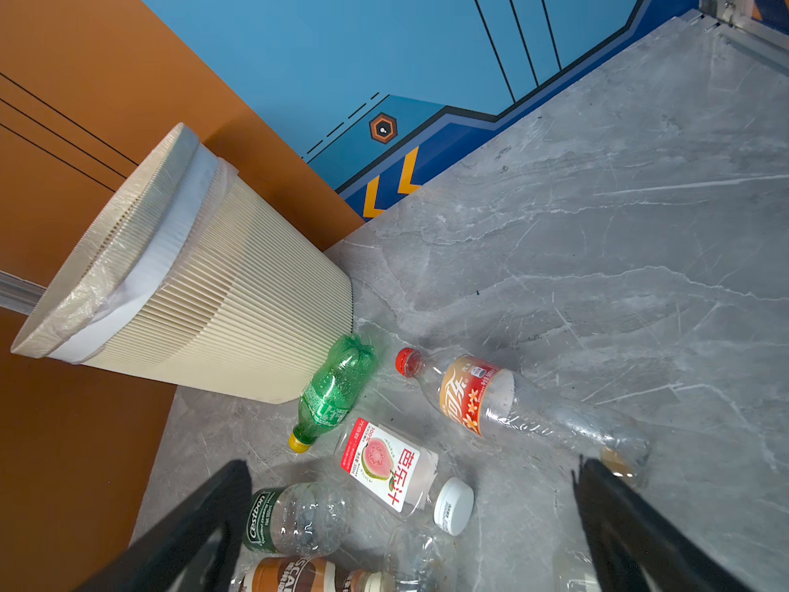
Operator: I need the distance between the fingertips and the cream ribbed bin at (194, 294).
Robot: 326 mm.
